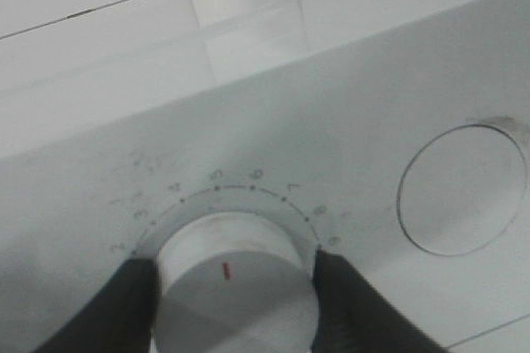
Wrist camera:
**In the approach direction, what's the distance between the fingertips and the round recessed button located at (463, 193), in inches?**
0.7 in

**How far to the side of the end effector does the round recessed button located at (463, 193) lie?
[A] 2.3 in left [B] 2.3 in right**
[B] 2.3 in right

